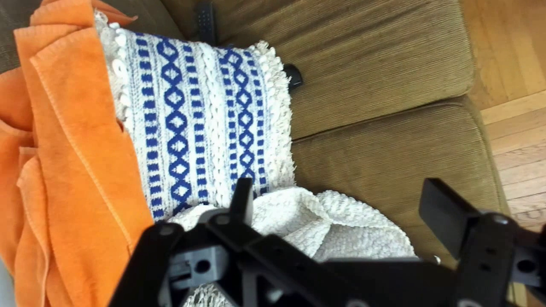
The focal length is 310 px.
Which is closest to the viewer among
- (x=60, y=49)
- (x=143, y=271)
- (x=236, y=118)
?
(x=143, y=271)

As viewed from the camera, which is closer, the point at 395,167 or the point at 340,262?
the point at 340,262

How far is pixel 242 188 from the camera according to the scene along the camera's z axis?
14.4cm

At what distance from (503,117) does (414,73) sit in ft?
1.904

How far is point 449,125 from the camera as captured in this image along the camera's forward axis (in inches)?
25.06

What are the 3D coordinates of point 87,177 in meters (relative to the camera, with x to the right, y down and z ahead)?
(-0.275, 0.032, 0.459)

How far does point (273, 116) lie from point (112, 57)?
32.3 centimetres

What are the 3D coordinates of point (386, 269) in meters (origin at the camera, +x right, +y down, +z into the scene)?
(0.033, 0.034, 0.092)

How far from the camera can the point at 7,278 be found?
20.69 inches

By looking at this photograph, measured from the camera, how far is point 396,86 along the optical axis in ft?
2.131

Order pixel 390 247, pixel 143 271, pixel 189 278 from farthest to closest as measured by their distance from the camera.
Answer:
pixel 390 247
pixel 189 278
pixel 143 271

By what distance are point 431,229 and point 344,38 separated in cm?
59.0

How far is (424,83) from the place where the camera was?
63.3cm

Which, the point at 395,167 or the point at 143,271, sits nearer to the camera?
the point at 143,271

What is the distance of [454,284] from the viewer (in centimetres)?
7.6

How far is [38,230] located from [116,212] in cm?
11.6

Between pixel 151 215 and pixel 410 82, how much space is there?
0.556m

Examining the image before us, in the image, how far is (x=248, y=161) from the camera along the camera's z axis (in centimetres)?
65.5

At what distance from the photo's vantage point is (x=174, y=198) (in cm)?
55.2

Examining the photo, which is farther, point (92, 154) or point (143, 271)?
point (92, 154)

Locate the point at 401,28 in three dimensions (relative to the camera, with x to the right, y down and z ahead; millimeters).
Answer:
(249, -251, 622)

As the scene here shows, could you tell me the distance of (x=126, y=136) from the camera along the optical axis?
487 mm

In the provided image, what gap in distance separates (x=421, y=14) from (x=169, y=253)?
0.671 metres
